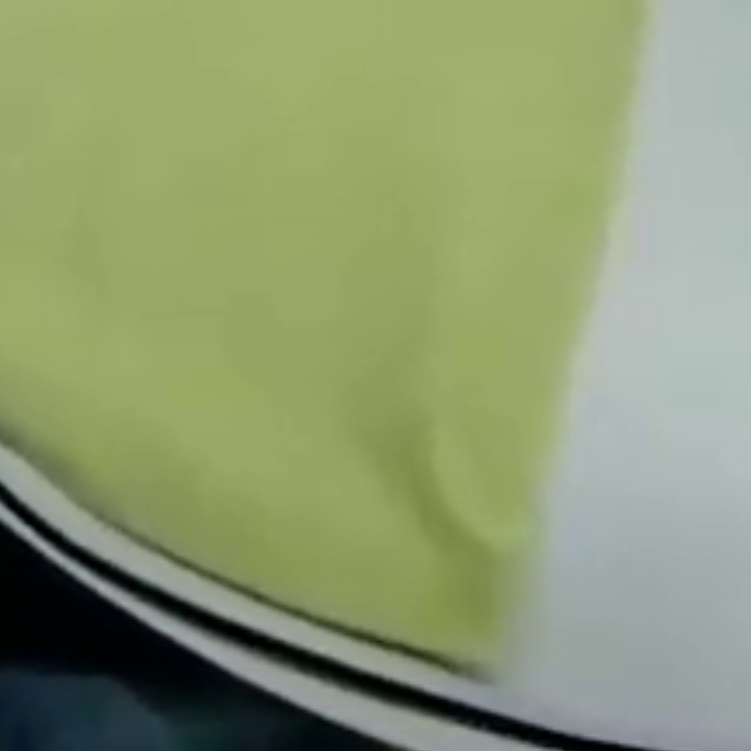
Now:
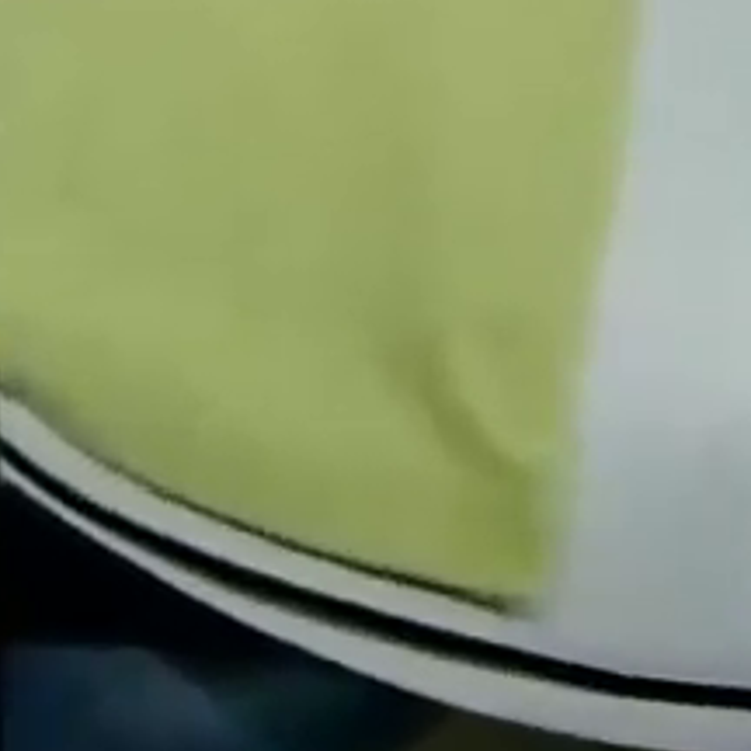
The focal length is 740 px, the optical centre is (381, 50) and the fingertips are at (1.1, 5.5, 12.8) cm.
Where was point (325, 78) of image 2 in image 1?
[327, 170]
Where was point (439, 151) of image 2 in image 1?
[430, 250]
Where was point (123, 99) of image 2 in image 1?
[131, 168]
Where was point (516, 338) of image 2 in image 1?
[490, 428]
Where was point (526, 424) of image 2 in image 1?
[497, 509]
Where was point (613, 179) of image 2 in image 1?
[591, 288]
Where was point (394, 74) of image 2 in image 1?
[393, 174]
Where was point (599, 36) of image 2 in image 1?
[588, 154]
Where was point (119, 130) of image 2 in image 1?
[125, 198]
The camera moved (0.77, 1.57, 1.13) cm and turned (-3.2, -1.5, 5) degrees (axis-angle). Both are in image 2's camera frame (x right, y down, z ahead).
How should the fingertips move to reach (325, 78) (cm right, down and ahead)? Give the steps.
In image 1: (327, 170)
Lens distortion: small
Corrected for the turn = (327, 170) rotated by (3.2, 1.5, -5) degrees = (356, 131)
Shift in y = 131 − 78 = 53 px
Pixels from centre = 131 − 50 = 81 px
Depth = (focal length × move down − pixels from centre × move ahead) ÷ shift = (740 × 1.57 − 81 × 1.13) ÷ 53 = (1161.8 − 91.53) ÷ 53 = 1070.27 ÷ 53 = 20.2 cm
Right of the camera = (x − centre x) × depth ÷ focal length = (325 − 381) × 20.2 ÷ 740 = -1.5 cm
Down from the camera = (y − centre y) × depth ÷ focal length = (78 − 50) × 20.2 ÷ 740 = 0.8 cm
Offset = (right, down, depth) − fingertips = (-1.5, 0.8, 20.2) − (1.1, 5.5, 12.8) = (-2.6, -4.7, 7.4) cm
If I closed now, would that point be between the fingertips? no
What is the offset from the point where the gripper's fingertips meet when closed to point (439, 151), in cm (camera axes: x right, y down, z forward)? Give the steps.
In image 1: (430, 250)
Lens distortion: too large to triangulate
Depth by eye ≈ 17.2 cm
Right of the camera = (x − centre x) × depth ÷ focal length = (439 − 381) × 17.2 ÷ 740 = 1.3 cm
Down from the camera = (y − centre y) × depth ÷ focal length = (151 − 50) × 17.2 ÷ 740 = 2.3 cm
Offset = (right, down, depth) − fingertips = (1.3, 2.3, 17.2) − (1.1, 5.5, 12.8) = (0.2, -3.2, 4.4) cm
If I closed now, would that point be between the fingertips? no
